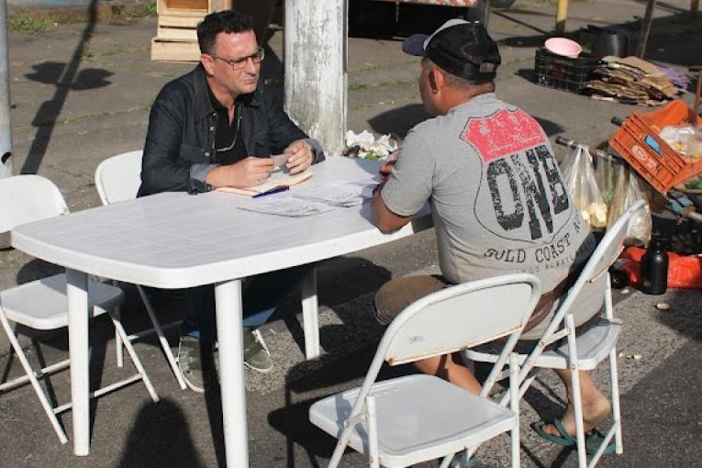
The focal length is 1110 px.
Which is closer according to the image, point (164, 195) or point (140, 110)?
point (164, 195)

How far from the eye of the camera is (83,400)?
3942 mm

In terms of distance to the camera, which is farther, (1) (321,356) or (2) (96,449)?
(1) (321,356)

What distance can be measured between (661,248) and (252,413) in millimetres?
2688

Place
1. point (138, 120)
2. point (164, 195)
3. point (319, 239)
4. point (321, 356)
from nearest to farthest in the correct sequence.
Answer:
point (319, 239) < point (164, 195) < point (321, 356) < point (138, 120)

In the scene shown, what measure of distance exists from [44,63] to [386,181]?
318 inches

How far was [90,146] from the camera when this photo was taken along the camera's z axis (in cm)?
815

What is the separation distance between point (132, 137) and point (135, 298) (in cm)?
335

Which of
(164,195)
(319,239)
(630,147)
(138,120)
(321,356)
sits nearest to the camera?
(319,239)

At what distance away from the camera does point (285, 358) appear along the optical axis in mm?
4945

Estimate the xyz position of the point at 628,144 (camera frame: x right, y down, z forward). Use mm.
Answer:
(1455, -471, 5910)

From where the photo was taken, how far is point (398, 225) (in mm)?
3679

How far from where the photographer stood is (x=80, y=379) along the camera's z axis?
3905 millimetres

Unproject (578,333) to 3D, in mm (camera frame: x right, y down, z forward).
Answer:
(799, 350, 3943)

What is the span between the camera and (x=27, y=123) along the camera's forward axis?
28.6ft

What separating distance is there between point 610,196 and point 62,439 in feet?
11.5

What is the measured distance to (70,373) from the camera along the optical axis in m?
4.54

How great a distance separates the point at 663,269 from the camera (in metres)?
5.73

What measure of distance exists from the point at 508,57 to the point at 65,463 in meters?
10.00

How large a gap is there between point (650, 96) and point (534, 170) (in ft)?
24.2

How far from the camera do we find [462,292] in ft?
9.75

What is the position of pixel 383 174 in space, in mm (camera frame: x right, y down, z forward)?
(118, -219, 4115)

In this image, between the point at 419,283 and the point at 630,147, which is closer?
the point at 419,283
